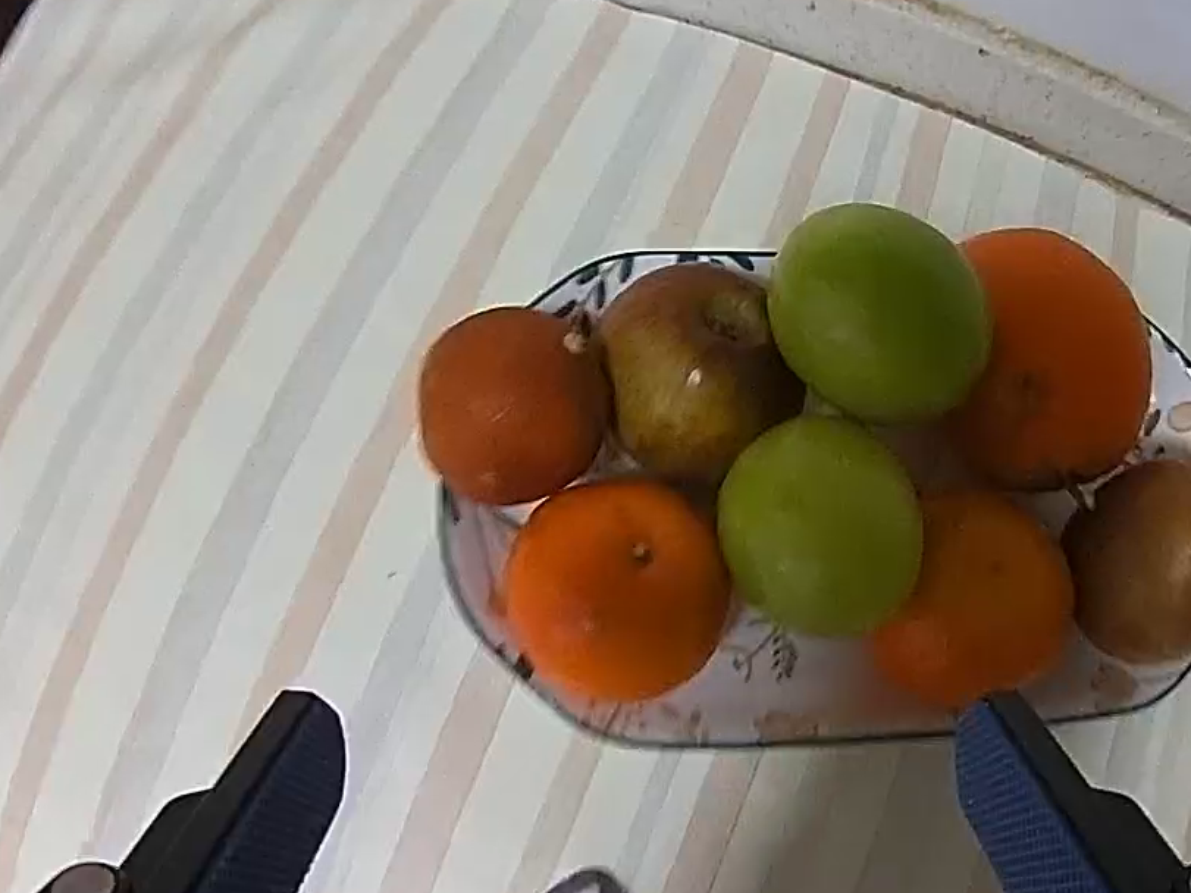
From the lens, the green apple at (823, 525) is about 0.213 m away.
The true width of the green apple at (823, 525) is 0.051 m.
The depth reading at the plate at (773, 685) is 0.265 m.
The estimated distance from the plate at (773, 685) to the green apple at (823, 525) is 0.075 m.
